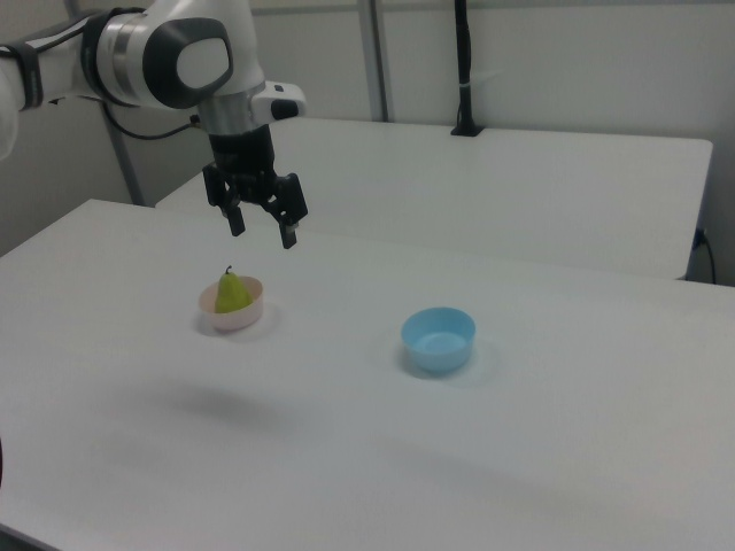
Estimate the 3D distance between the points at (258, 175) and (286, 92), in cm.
10.9
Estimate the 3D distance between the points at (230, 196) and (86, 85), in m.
0.228
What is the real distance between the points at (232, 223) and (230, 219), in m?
0.006
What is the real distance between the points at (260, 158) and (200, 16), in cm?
18.5
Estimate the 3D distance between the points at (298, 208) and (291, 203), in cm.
2.5
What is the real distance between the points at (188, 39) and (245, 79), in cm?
10.3
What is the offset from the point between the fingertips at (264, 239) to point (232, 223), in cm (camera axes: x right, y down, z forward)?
-4.5, -2.2, 0.4
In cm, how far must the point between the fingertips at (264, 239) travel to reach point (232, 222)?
5.1
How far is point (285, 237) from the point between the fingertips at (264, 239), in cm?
5.3
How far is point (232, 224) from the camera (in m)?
0.961
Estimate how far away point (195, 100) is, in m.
0.749
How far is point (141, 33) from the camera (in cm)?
70.4
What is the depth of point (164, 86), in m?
0.713
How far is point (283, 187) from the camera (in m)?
0.864
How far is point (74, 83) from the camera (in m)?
0.753
